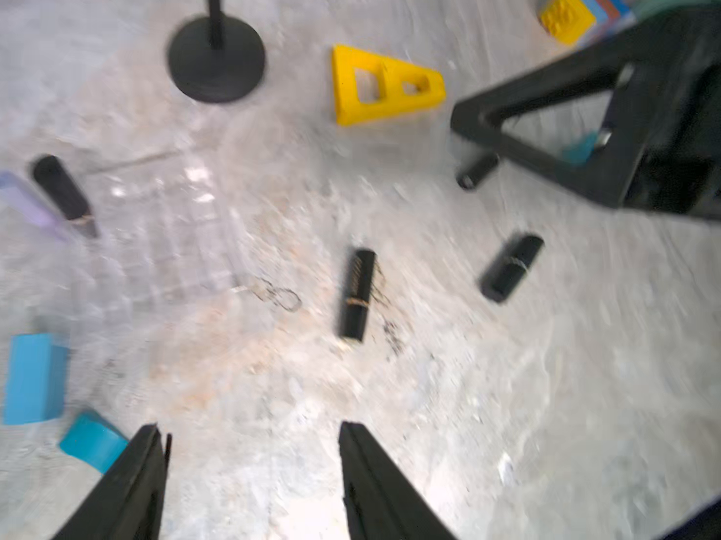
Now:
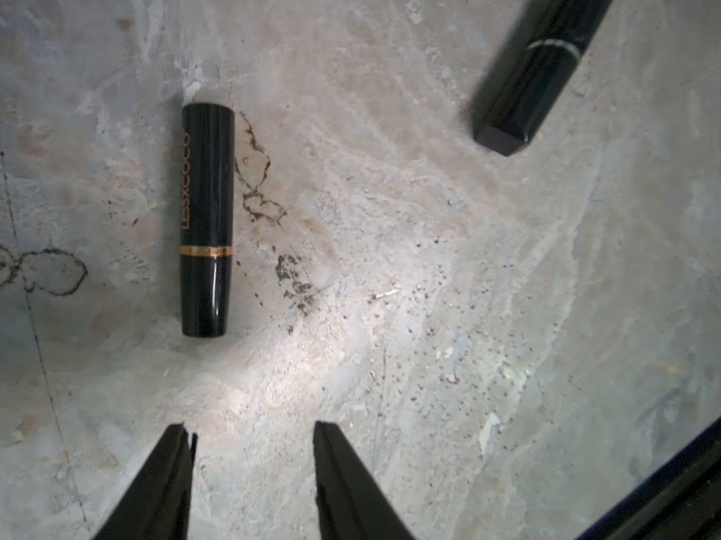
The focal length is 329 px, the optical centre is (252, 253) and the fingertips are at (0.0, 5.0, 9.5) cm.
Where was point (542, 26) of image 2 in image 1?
[510, 253]
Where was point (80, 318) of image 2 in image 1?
[293, 322]
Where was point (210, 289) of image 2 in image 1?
[361, 319]
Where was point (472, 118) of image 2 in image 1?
[480, 284]
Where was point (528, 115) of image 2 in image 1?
[507, 288]
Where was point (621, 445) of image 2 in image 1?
[604, 515]
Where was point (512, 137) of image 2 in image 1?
[501, 296]
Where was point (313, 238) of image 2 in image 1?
[402, 318]
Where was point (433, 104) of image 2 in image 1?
[461, 274]
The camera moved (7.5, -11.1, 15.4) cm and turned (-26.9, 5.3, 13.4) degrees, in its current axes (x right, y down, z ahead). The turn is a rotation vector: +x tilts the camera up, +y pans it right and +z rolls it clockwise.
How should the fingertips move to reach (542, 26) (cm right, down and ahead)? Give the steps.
In image 1: (510, 253)
Lens distortion: small
Without the rotation = (510, 253) rotated by (26.9, -5.3, -13.4) degrees = (474, 27)
Parallax in x = 474 - 542 = -68 px
Pixels from centre = 474 - 252 = 222 px
Depth = (focal length * move right - pixels from centre * move ahead) / parallax = (329 * 7.5 - 222 * 15.4) / (-68) = (2467.5 - 3418.8) / (-68) = -951.3 / (-68) = 14.0 cm
Right of the camera ~ 12.4 cm
Down from the camera ~ -9.1 cm
From the fingertips = (right, down, depth) - fingertips = (12.4, -9.1, 14.0) - (0.0, 5.0, 9.5) = (12.4, -14.1, 4.5) cm
Between the fingers? no
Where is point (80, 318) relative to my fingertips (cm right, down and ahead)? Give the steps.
In image 1: (293, 322)
Lens distortion: small
Without the rotation = (293, 322) rotated by (26.9, -5.3, -13.4) degrees = (259, 158)
Parallax in x = 259 - 80 = 179 px
Pixels from centre = 259 - 252 = 7 px
Depth = (focal length * move right - pixels from centre * move ahead) / parallax = (329 * 7.5 - 7 * 15.4) / 179 = (2467.5 - 107.8) / 179 = 2359.7 / 179 = 13.2 cm
Right of the camera ~ -6.9 cm
Down from the camera ~ 2.4 cm
From the fingertips = (right, down, depth) - fingertips = (-6.9, 2.4, 13.2) - (0.0, 5.0, 9.5) = (-6.9, -2.6, 3.7) cm
Between the fingers? no
